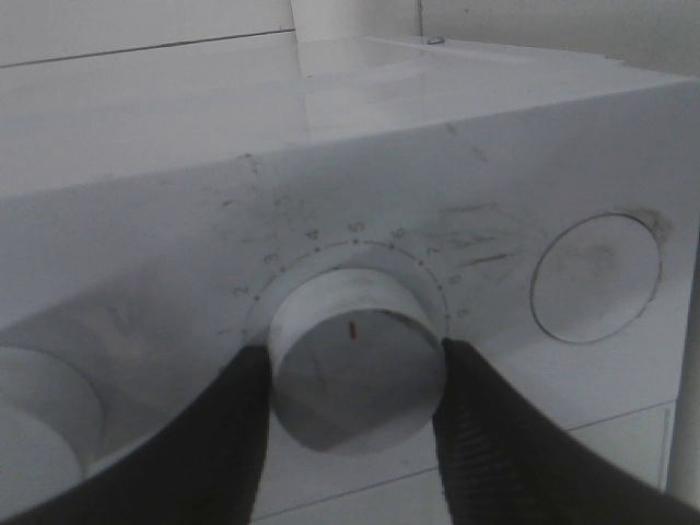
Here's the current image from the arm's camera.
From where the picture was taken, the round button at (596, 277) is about 0.136 meters away.
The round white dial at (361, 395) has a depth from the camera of 0.109 meters.
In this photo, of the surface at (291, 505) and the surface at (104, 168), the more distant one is the surface at (291, 505).
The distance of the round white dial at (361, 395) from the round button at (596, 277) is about 0.068 meters.
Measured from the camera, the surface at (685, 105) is 0.126 meters away.
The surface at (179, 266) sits 0.111 meters from the camera.
